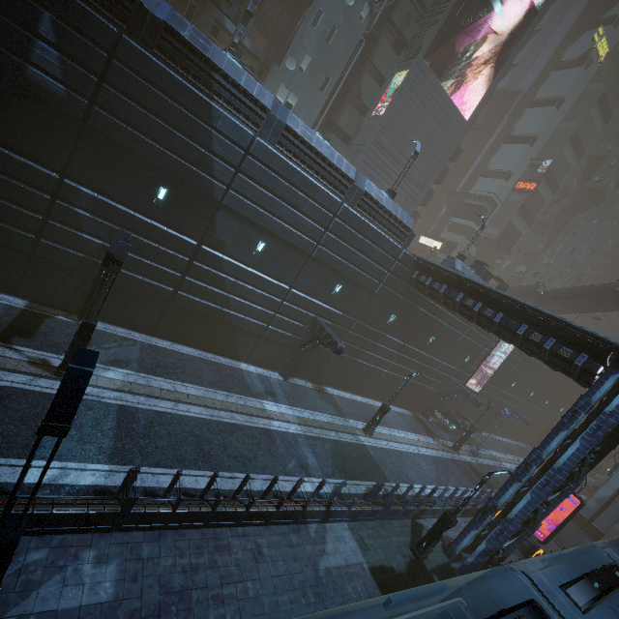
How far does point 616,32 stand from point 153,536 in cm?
7597

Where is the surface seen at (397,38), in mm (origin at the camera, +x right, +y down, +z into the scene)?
(8175, -25338, 28906)

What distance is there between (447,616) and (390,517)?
9065 mm

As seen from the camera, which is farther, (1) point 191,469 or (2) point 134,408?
(2) point 134,408

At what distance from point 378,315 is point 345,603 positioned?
1681 centimetres

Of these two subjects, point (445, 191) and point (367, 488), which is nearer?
point (367, 488)

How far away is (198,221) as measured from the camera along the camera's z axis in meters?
15.8

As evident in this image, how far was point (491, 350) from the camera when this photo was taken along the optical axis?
3092cm

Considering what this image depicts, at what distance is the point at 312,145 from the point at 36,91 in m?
11.5

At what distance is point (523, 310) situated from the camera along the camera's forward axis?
51.1 ft

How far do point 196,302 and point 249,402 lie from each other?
247 inches

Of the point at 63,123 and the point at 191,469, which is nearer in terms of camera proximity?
the point at 191,469

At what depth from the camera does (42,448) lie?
9.07m

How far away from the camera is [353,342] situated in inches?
926

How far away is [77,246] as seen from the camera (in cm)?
1402

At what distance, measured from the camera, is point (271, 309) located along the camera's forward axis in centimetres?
1942

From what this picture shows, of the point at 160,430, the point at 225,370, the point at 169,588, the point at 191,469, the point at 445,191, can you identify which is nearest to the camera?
the point at 169,588

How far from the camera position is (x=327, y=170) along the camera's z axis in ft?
57.8

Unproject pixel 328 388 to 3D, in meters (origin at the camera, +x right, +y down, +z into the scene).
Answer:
(1.50, 6.26, 24.58)

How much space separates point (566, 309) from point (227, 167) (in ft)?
141

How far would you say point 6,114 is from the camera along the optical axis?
1155 centimetres

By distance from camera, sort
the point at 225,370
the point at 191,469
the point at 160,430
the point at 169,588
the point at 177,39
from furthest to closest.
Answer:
the point at 225,370 → the point at 177,39 → the point at 160,430 → the point at 191,469 → the point at 169,588

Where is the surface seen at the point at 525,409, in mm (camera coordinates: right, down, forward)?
(29313, 13574, 41969)
